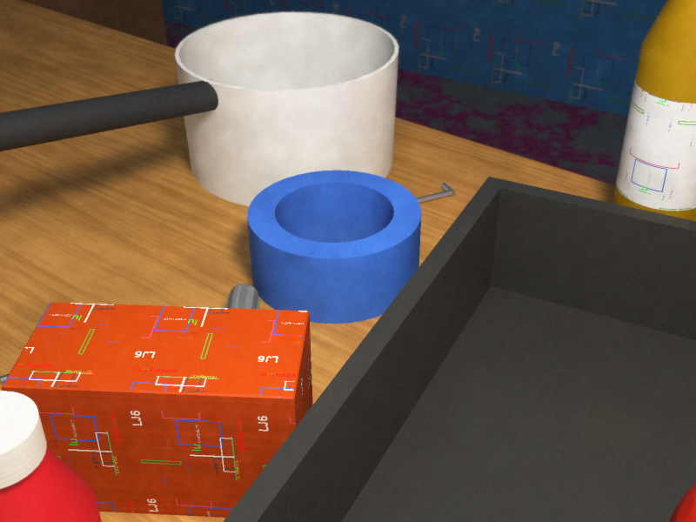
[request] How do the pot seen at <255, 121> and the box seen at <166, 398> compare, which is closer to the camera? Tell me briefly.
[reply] Looks like the box.
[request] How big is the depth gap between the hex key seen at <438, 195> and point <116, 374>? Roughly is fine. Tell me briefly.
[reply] Approximately 0.28m.
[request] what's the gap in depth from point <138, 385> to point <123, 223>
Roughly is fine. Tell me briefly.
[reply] About 0.27m.
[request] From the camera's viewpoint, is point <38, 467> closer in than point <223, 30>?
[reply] Yes
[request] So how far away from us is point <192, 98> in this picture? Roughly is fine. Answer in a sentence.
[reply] I'd estimate 0.61m.
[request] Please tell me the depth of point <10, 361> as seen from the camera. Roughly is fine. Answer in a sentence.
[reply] I'd estimate 0.52m.
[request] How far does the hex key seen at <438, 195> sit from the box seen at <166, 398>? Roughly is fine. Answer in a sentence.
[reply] They're about 0.34m apart.
